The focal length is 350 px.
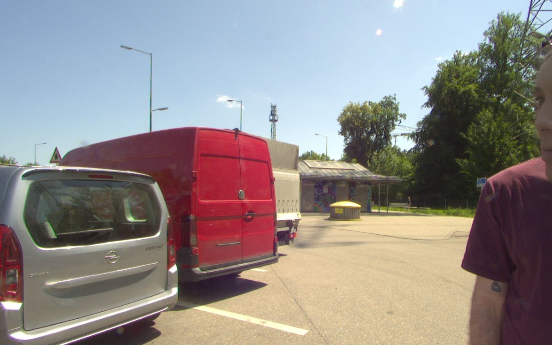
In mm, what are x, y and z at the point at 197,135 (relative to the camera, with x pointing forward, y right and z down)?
(5132, -1112, -502)

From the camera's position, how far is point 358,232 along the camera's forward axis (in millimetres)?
14991

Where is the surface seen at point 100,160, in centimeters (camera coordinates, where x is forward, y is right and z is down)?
(678, -325, -20)

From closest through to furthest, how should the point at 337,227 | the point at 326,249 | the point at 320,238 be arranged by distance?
1. the point at 326,249
2. the point at 320,238
3. the point at 337,227

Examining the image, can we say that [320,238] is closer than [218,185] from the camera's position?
No

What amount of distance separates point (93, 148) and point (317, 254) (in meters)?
5.71

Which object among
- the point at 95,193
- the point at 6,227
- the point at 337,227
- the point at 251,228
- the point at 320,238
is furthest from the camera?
the point at 337,227

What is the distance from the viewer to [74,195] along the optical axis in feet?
10.9

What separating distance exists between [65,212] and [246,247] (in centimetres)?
285

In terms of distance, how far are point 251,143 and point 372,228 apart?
12.5 meters

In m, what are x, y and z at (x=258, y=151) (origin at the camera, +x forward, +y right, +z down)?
(6.03, -0.29, -0.34)

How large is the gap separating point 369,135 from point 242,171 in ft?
198

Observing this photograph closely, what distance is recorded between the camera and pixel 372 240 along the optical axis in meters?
12.2

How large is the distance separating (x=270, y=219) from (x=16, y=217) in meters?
3.78

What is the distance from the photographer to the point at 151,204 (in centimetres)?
400

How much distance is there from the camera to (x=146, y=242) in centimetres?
371

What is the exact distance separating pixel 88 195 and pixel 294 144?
6716mm

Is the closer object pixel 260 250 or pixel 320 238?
pixel 260 250

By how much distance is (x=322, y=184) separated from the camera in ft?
96.4

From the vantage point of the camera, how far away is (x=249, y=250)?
557 centimetres

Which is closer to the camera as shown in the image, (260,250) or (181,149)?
(181,149)

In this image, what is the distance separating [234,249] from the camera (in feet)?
17.4

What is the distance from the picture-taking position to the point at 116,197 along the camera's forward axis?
14.2 feet
